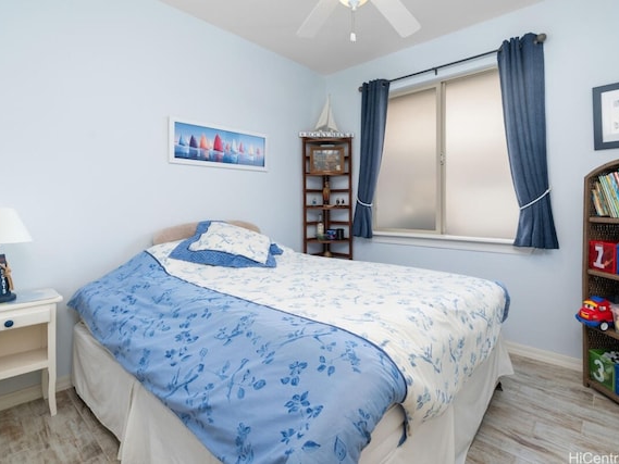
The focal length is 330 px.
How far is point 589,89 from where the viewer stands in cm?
233

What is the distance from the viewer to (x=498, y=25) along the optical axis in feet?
8.94

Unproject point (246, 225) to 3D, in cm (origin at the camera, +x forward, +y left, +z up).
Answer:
(308, 58, 6)

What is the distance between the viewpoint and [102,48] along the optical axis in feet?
7.42

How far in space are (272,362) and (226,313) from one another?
0.39 metres

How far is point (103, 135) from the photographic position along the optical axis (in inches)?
90.0

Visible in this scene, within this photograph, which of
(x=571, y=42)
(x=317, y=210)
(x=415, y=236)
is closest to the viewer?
(x=571, y=42)

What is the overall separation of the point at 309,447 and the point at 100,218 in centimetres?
217

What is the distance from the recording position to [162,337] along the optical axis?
4.56 ft

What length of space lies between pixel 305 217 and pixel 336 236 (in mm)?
414

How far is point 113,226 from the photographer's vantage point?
236cm

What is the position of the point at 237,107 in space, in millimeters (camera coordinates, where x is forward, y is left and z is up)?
(3077, 662, 1154)

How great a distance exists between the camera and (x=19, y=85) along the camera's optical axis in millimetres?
1952

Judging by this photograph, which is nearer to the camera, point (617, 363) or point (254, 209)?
point (617, 363)

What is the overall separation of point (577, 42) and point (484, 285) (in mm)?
1960

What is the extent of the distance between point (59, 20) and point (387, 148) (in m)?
2.86

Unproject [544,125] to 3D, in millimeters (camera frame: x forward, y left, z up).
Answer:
(2505, -1768, 802)

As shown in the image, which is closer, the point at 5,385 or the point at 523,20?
the point at 5,385

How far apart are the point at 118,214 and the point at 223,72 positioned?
1.54m

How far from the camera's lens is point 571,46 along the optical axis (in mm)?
2395

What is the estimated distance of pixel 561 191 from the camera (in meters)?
2.47

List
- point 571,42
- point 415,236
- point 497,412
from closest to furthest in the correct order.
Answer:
1. point 497,412
2. point 571,42
3. point 415,236
